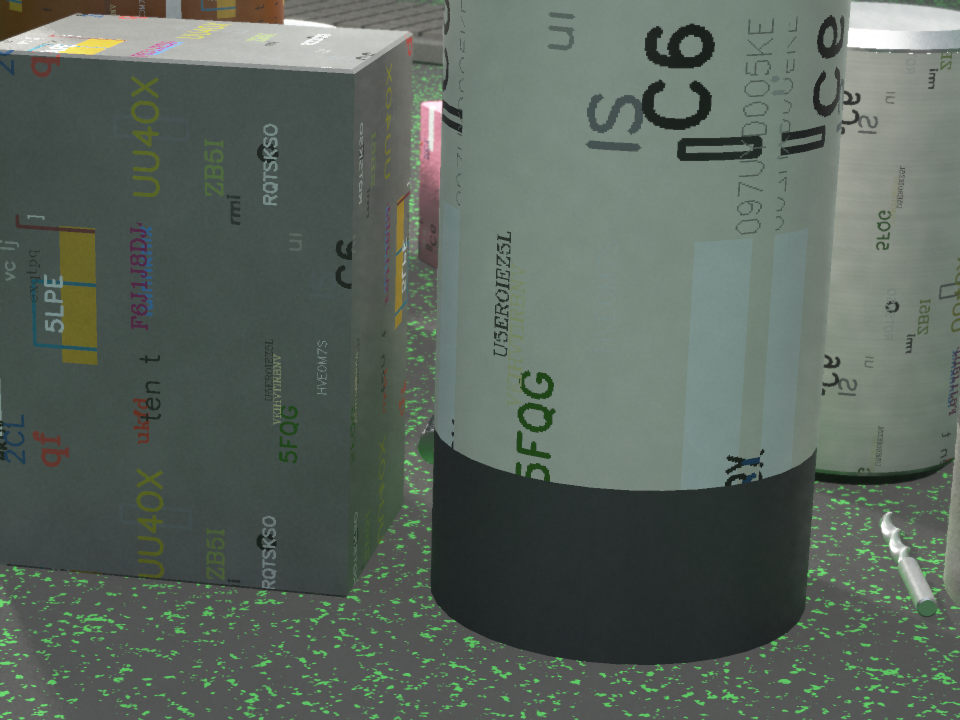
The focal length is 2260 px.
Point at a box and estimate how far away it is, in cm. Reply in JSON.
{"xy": [203, 299], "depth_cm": 50.6}
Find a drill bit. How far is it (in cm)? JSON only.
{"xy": [908, 569], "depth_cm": 53.6}
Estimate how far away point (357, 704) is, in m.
0.466
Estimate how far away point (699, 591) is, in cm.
48.7
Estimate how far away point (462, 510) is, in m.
0.501
